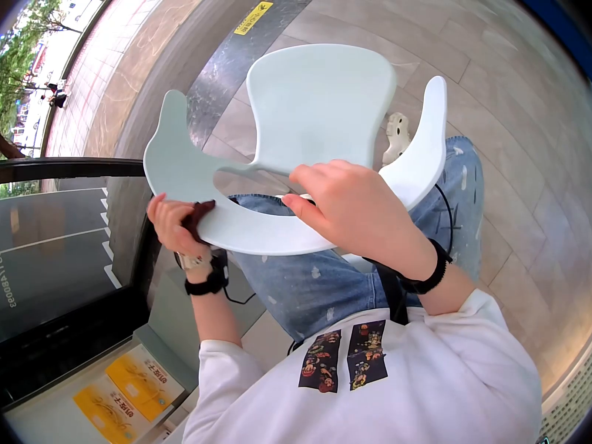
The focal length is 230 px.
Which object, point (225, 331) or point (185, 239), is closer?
point (185, 239)

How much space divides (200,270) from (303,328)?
0.852 feet

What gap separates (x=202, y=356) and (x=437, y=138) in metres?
0.476

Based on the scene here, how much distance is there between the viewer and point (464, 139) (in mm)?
433

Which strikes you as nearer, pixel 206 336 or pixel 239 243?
pixel 239 243

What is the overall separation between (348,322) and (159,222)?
35.2 cm

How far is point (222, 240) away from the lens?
255mm

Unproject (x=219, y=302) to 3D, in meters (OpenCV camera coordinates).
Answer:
(-0.127, 0.133, 0.343)

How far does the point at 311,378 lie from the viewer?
0.226 meters

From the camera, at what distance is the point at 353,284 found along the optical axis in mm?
430

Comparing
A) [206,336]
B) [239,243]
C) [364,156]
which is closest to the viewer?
[239,243]

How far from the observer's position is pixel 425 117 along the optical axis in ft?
0.851

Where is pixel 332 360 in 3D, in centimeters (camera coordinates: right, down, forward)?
(4.9, 18.2, 25.6)

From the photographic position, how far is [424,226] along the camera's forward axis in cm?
41.5

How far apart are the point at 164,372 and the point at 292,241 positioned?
3.486 feet

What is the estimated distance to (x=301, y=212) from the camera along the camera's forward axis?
0.209 m

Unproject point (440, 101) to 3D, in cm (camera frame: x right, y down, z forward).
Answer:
(19.1, -16.0, 22.4)

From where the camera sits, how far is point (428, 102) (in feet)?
0.833

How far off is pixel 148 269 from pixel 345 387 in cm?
167.2

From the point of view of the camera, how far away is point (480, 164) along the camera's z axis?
0.390 metres

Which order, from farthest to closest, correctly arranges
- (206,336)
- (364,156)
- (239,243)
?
(364,156) > (206,336) > (239,243)

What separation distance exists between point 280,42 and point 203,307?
1269mm

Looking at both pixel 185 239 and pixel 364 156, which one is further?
pixel 364 156
